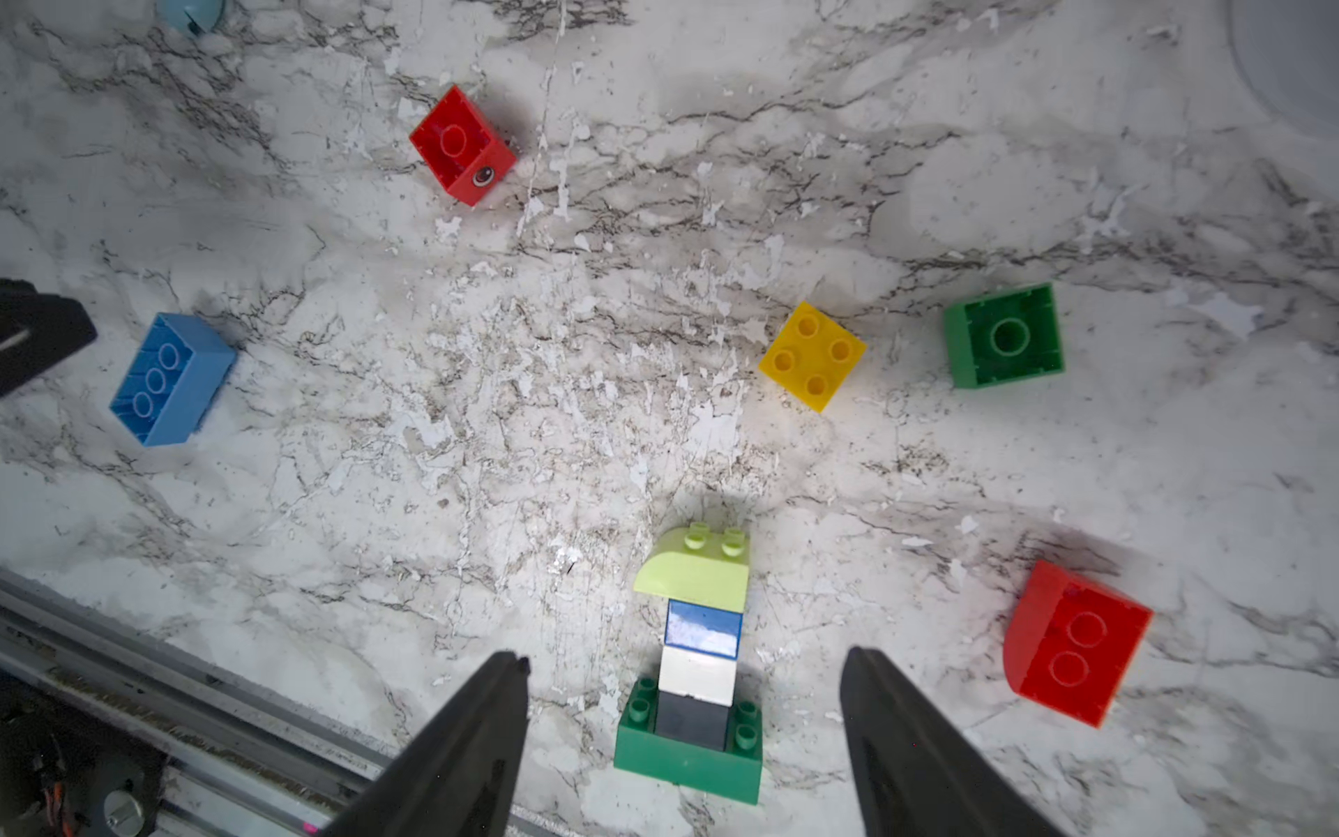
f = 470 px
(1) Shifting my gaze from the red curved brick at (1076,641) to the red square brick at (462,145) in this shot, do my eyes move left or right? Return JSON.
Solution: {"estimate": "left"}
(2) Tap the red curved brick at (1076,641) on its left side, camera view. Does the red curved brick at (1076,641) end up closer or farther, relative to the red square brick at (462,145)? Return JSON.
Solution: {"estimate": "farther"}
